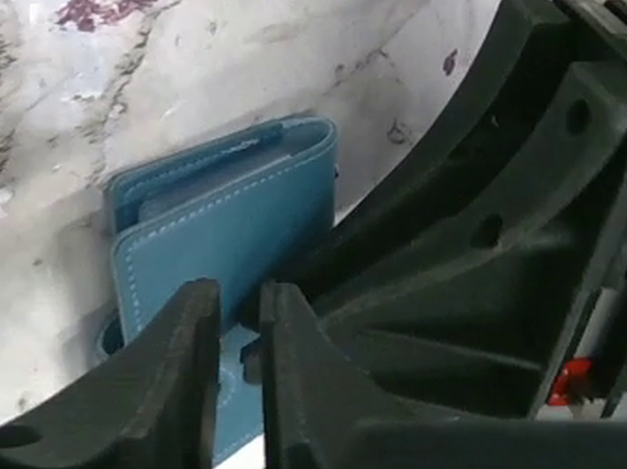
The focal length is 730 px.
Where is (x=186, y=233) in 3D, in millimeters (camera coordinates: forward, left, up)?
(189, 33, 0)

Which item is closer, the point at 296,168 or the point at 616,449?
the point at 616,449

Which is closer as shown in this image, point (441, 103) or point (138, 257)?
point (138, 257)

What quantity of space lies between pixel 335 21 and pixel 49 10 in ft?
0.303

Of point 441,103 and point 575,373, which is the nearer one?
point 575,373

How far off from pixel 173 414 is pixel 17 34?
10.1 cm

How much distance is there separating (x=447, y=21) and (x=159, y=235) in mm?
137

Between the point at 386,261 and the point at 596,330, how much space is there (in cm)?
5.5

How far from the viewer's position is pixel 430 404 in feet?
0.685

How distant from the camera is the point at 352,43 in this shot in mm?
228

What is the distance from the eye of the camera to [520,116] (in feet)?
0.616

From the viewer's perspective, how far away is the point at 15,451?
6.6 cm

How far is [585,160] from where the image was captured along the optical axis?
0.496 feet

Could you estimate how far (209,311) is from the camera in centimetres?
12.7

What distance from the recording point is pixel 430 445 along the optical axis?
3.3 cm

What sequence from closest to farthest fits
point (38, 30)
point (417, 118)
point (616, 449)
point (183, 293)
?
point (616, 449) → point (183, 293) → point (38, 30) → point (417, 118)

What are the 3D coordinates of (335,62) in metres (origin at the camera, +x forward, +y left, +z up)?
(0.226, -0.007, 0.054)

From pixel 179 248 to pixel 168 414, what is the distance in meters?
0.108

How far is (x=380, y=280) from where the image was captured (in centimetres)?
18.9

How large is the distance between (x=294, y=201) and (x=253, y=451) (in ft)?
0.412

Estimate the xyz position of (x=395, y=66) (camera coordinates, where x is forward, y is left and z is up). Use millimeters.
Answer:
(248, -28, 57)

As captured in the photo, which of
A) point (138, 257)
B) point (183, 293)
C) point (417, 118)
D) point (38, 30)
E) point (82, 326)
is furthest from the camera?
point (417, 118)

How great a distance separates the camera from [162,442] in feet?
0.260
